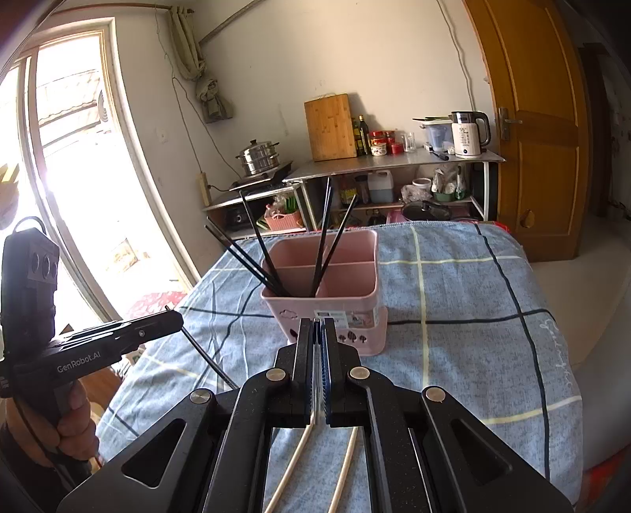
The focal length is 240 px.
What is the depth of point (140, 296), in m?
2.244
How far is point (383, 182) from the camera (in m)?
1.435
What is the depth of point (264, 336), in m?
0.390
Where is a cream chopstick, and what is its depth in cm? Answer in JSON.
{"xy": [293, 462], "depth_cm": 20.6}
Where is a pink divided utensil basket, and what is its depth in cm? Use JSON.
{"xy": [335, 300], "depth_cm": 26.7}
